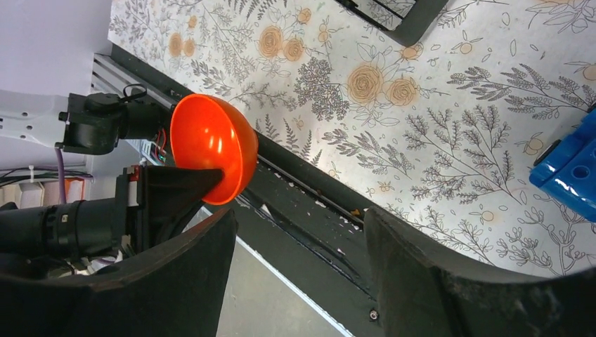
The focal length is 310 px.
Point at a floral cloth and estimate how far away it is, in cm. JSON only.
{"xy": [425, 121], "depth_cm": 28.8}
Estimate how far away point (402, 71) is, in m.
0.297
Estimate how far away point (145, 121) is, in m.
0.511
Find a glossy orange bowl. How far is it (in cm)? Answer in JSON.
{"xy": [214, 143], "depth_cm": 33.9}
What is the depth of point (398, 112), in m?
0.303
